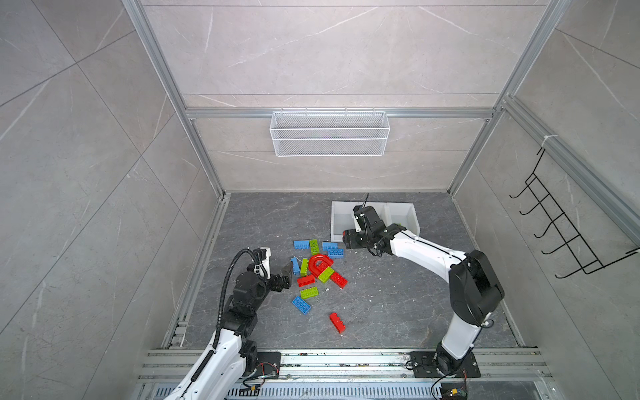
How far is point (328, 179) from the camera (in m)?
1.209
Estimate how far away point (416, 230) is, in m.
1.003
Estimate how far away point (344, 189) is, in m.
1.263
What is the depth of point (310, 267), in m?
0.951
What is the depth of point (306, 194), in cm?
122.7
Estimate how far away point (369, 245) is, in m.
0.768
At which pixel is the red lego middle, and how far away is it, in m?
(341, 281), 0.915 m
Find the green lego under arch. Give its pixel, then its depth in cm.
(326, 274), 93.0 cm
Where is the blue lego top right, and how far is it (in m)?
(334, 253), 0.987 m
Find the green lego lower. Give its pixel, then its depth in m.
(314, 290), 0.899 m
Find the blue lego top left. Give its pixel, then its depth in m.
(299, 244), 1.006 m
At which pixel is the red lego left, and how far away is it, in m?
(308, 279), 0.919 m
